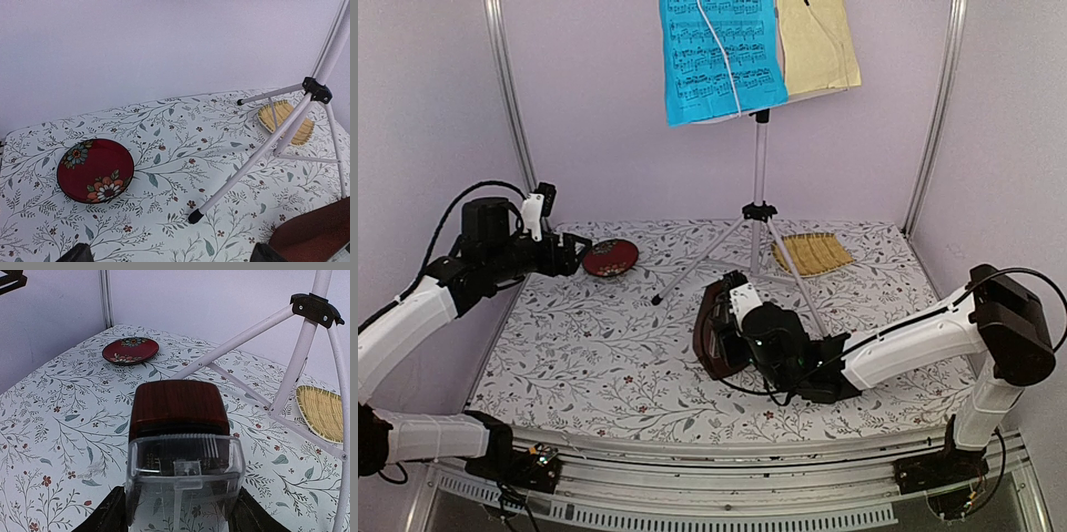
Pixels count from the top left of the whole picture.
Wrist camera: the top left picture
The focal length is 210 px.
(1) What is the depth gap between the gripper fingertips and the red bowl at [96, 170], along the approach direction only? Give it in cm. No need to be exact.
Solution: 29
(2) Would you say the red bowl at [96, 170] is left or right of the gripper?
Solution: left
